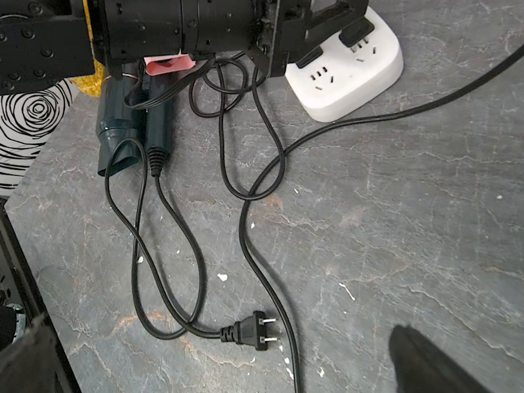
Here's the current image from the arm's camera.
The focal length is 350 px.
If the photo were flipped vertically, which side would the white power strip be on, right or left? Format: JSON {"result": "right"}
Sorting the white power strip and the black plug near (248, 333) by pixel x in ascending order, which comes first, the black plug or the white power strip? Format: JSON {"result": "the black plug"}
